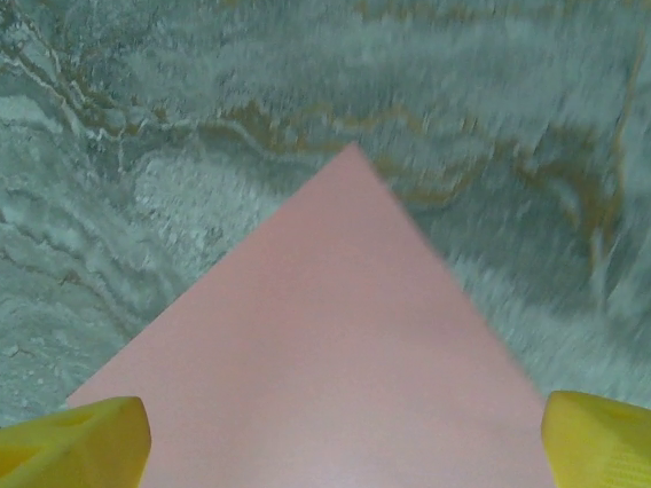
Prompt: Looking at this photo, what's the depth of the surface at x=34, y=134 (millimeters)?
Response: Maybe 198 millimeters.

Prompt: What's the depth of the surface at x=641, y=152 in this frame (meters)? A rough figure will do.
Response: That's 0.11 meters.

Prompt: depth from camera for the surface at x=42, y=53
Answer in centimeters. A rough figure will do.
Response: 19 centimeters from the camera.

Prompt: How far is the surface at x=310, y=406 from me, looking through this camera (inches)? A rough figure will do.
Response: Roughly 6 inches.

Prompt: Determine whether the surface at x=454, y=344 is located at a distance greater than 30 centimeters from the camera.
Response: no

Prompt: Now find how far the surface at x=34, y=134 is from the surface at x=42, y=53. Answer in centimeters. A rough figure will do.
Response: Just about 3 centimeters.

